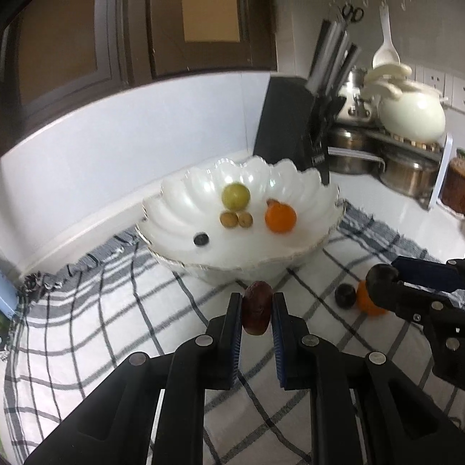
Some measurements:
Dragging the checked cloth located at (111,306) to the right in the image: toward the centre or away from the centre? toward the centre
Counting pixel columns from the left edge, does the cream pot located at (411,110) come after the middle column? yes
